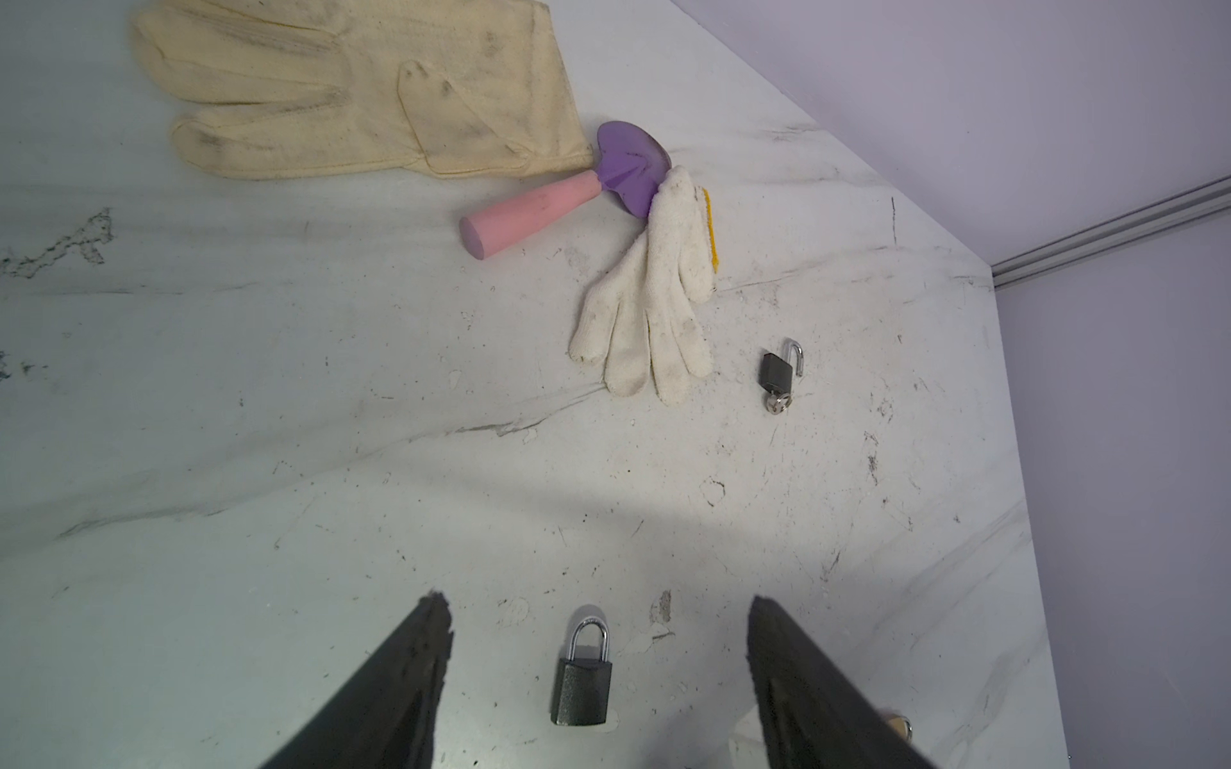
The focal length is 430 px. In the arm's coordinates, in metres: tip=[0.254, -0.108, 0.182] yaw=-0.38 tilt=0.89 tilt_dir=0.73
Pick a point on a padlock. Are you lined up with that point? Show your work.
Padlock: at (583, 677)
Spot straight below the gripper: (452, 569)
Error right in the picture: about 0.074 m
Error up in the picture: about -0.056 m
Picture right, in the arm's axes = (cos(yaw), sin(yaw)) = (cos(-0.38), sin(-0.38)) = (0.929, -0.371)
Picture up, in the arm's axes = (-sin(yaw), cos(yaw)) = (0.371, 0.929)
Move = error right * picture right + error up * picture up = 0.074 * (0.929, -0.371) + (-0.056) * (0.371, 0.929) = (0.048, -0.079) m
Goal = tip + move = (0.254, -0.108) + (0.048, -0.079) = (0.302, -0.187) m
Distance to move = sqrt(0.048^2 + (-0.079)^2) = 0.092 m
Lined up (within 0.02 m)? 0.092 >= 0.02, so no
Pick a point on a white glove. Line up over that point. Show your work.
White glove: at (429, 86)
Spot straight below the gripper: (452, 569)
Error right in the picture: about -0.043 m
Error up in the picture: about 0.272 m
Picture right, in the arm's axes = (cos(yaw), sin(yaw)) = (cos(-0.38), sin(-0.38)) = (0.929, -0.371)
Picture up, in the arm's axes = (-sin(yaw), cos(yaw)) = (0.371, 0.929)
Move = error right * picture right + error up * picture up = -0.043 * (0.929, -0.371) + 0.272 * (0.371, 0.929) = (0.061, 0.269) m
Goal = tip + move = (0.254, -0.108) + (0.061, 0.269) = (0.315, 0.161) m
Distance to move = sqrt(0.061^2 + 0.269^2) = 0.276 m
Lined up before moving (within 0.02 m)? 0.276 >= 0.02, so no
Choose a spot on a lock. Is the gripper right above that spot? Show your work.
Lock: at (776, 370)
Spot straight below the gripper: (452, 569)
Error right in the picture: about 0.256 m
Error up in the picture: about 0.140 m
Picture right, in the arm's axes = (cos(yaw), sin(yaw)) = (cos(-0.38), sin(-0.38)) = (0.929, -0.371)
Picture up, in the arm's axes = (-sin(yaw), cos(yaw)) = (0.371, 0.929)
Move = error right * picture right + error up * picture up = 0.256 * (0.929, -0.371) + 0.140 * (0.371, 0.929) = (0.290, 0.035) m
Goal = tip + move = (0.254, -0.108) + (0.290, 0.035) = (0.544, -0.073) m
Distance to move = sqrt(0.290^2 + 0.035^2) = 0.292 m
Lined up (within 0.02 m)? 0.292 >= 0.02, so no
